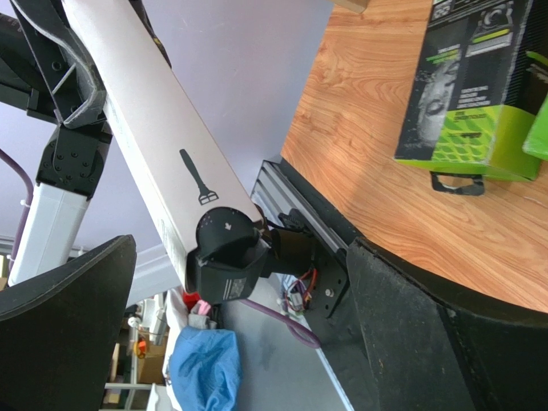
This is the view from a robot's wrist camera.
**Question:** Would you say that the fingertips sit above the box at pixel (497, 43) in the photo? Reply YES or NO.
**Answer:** NO.

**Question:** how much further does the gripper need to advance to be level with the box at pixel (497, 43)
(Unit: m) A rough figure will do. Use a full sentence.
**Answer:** The fingertips would draw level with the box at pixel (497, 43) after a forward move of 0.18 m.

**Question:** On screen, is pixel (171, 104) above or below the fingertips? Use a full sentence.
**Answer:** Pixel (171, 104) appears above the fingertips in the image.

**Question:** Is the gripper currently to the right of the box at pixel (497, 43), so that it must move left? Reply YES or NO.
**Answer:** NO.

